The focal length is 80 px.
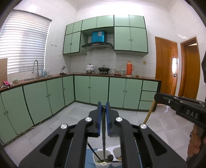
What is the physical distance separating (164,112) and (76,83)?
2429mm

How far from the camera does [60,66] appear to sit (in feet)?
6.80

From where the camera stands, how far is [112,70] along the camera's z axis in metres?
1.76

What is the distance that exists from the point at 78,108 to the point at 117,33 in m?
2.00

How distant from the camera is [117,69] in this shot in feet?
7.11

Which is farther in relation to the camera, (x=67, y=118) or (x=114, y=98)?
(x=114, y=98)

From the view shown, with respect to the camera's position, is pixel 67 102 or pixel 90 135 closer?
pixel 90 135

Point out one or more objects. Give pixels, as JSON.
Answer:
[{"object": "dark spoon", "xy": [110, 156]}, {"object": "white two-compartment utensil holder", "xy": [109, 164]}, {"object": "leaning dark chopstick", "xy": [94, 152]}]

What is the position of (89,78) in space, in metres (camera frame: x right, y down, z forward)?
(-0.334, -0.151, 1.856)

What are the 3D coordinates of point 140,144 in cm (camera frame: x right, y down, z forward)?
(3.3, 5.4, 5.1)

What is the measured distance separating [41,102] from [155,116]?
2.30 meters

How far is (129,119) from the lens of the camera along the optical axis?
55.80 inches

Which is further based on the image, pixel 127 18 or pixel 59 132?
pixel 127 18

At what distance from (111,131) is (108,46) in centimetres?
200.6

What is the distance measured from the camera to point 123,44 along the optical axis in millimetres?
1572

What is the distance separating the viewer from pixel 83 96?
2.01m

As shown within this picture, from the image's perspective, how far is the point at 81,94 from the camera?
6.623 feet

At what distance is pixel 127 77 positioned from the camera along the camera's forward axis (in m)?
1.60
